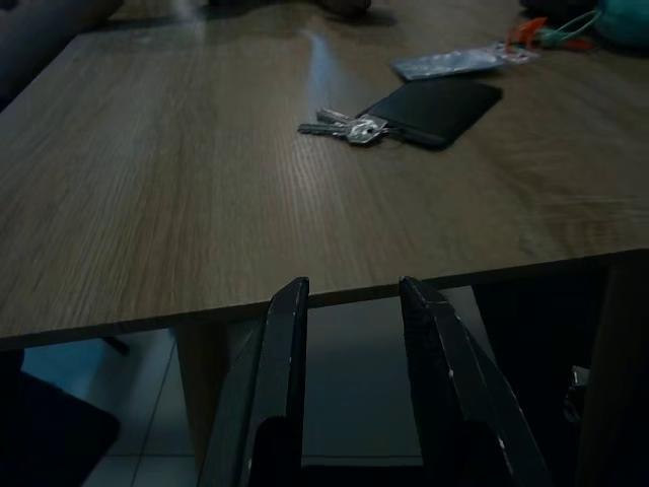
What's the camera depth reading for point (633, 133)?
10.6 inches
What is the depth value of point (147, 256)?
8.4 inches
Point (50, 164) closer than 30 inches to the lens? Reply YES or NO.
YES
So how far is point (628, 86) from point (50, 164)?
17.0 inches
